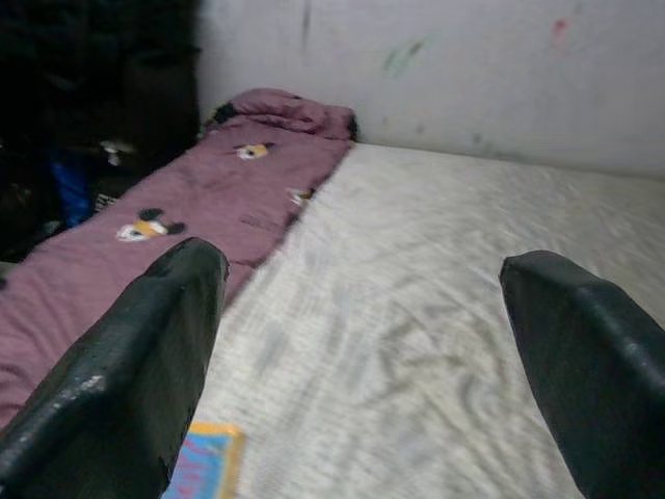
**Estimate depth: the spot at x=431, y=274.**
It's 81.3 centimetres away.

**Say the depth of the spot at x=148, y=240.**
Roughly 85.2 centimetres from the viewpoint.

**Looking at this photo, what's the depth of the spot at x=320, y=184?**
That's 113.5 centimetres.

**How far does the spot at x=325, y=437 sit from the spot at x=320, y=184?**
Roughly 73.5 centimetres in a straight line.

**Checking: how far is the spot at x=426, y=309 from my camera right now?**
Somewhere near 72.9 centimetres.

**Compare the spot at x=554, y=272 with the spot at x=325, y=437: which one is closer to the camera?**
The spot at x=554, y=272 is the nearer one.

